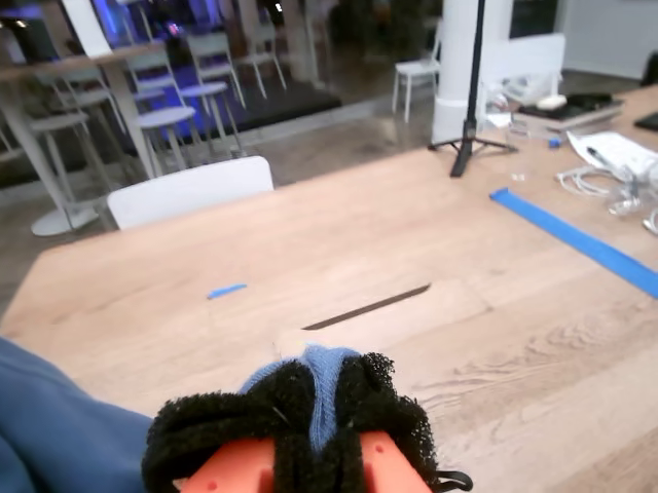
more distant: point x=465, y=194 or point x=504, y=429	Point x=465, y=194.
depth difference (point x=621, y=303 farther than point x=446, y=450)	11.6 cm.
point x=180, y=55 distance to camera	324.3 cm.
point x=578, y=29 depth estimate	409.8 cm.
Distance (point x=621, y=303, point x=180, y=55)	366.5 cm.
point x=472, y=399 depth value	41.3 cm.
